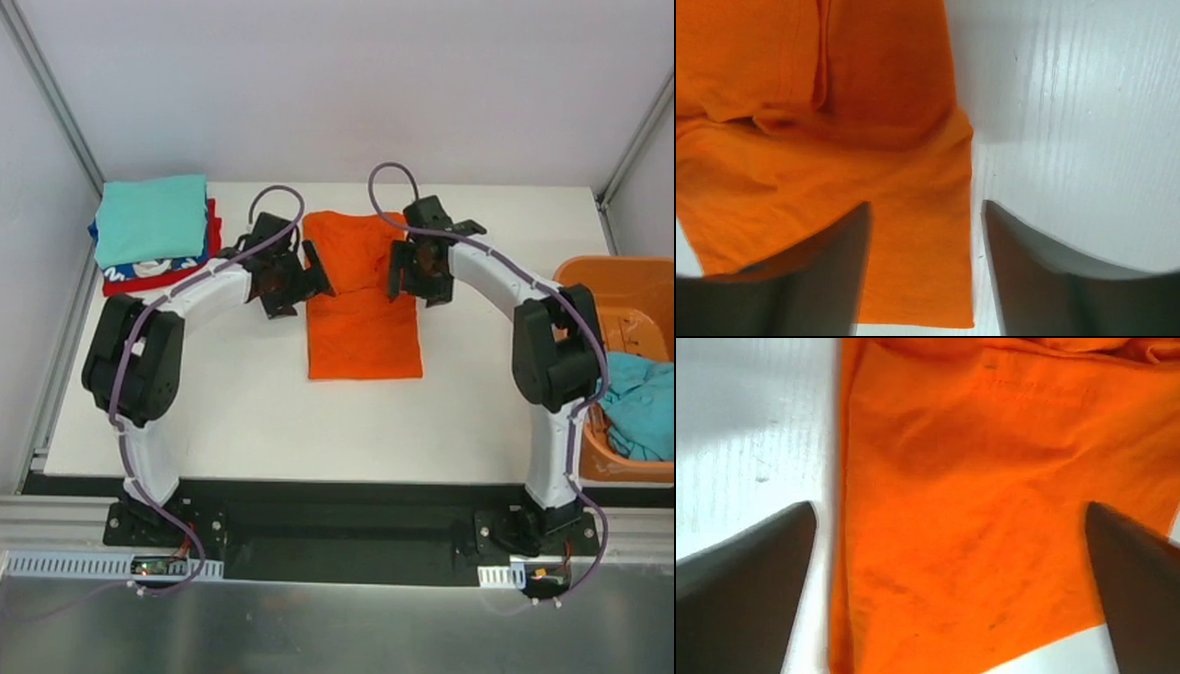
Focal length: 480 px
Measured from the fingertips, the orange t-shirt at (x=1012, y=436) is seven centimetres away.
